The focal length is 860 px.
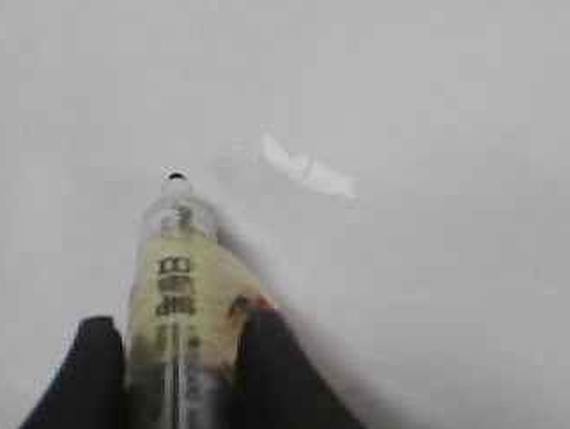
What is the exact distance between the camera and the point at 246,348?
0.10m

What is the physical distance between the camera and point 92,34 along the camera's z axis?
237 millimetres

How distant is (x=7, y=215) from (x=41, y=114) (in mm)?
34

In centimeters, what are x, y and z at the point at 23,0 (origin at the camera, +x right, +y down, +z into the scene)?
(-8.0, -6.5, 25.5)

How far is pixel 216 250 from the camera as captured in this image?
0.20 metres

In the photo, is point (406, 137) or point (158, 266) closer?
point (158, 266)

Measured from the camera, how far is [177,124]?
217 mm

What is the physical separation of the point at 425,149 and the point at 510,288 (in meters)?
0.03

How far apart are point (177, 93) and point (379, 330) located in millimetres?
79

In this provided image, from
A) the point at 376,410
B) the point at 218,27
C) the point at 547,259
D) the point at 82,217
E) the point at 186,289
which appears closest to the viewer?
the point at 186,289

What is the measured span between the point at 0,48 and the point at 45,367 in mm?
99

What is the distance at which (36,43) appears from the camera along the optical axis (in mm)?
251

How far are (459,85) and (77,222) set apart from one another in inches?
4.58

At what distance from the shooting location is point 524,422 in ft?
0.55

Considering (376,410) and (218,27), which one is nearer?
(376,410)

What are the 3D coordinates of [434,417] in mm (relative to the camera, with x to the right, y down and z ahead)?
(28, 39, 177)

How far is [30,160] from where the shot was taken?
0.824 ft

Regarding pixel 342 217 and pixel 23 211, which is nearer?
pixel 342 217

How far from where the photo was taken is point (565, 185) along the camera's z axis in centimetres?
16.2

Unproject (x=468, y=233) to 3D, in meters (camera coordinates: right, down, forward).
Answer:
(0.035, 0.003, 0.173)

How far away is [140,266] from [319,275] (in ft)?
0.23

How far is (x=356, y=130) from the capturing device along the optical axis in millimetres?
187

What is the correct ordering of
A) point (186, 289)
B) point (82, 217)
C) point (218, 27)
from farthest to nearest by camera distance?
point (82, 217)
point (218, 27)
point (186, 289)
